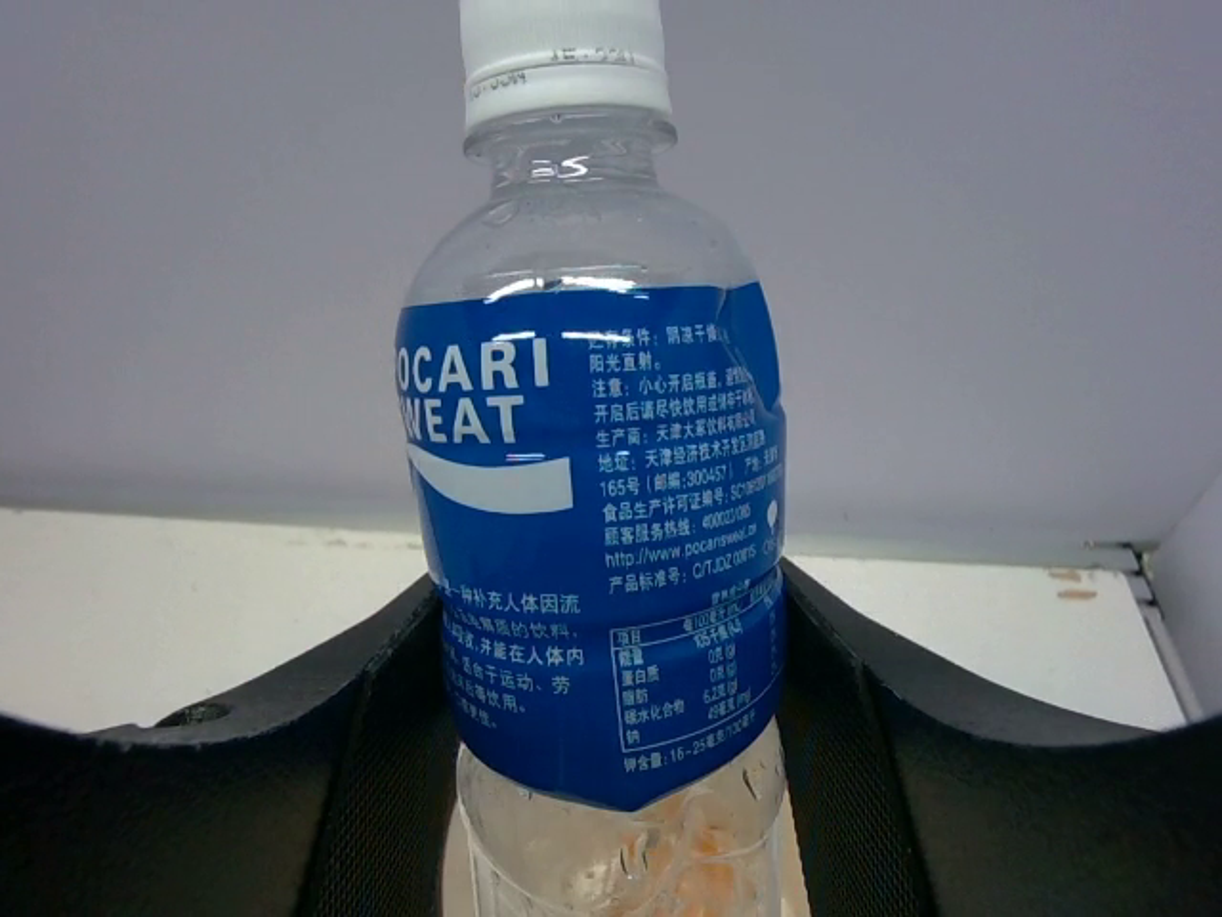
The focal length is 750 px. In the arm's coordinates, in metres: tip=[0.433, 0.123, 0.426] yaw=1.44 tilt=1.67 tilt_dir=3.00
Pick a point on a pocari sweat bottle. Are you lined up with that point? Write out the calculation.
Pocari sweat bottle: pixel (587, 373)
Where the gripper would land, going straight down: (619, 560)
Offset right in the picture ≈ 0.000 m
Offset up in the picture ≈ -0.022 m, ignoring height (the point only appears above the landing spot because of the viewpoint)
Picture right, in the arm's axes = (cos(yaw), sin(yaw)) = (cos(1.44), sin(1.44)) = (0.130, 0.991)
Picture up, in the arm's axes = (-sin(yaw), cos(yaw)) = (-0.991, 0.130)
Move = offset right * picture right + offset up * picture up = 0.000 * (0.130, 0.991) + (-0.022) * (-0.991, 0.130) = (0.022, -0.003) m
Goal = tip + move = (0.433, 0.123) + (0.022, -0.003) = (0.455, 0.120) m
Distance to move = sqrt(0.022^2 + (-0.003)^2) = 0.022 m
Lined up (within 0.02 m)? 0.022 >= 0.02, so no
